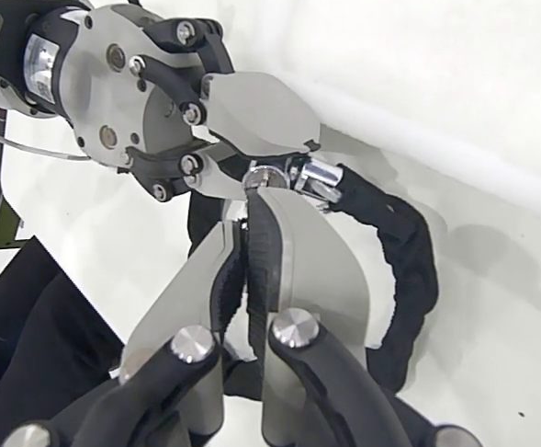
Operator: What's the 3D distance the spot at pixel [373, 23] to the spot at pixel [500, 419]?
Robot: 20.1 centimeters
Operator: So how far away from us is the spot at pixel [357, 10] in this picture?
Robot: 20.9 centimeters
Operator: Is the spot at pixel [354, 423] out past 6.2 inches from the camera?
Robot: nope
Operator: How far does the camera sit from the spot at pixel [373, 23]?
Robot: 20.4 centimeters
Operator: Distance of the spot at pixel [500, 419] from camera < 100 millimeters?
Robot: nope
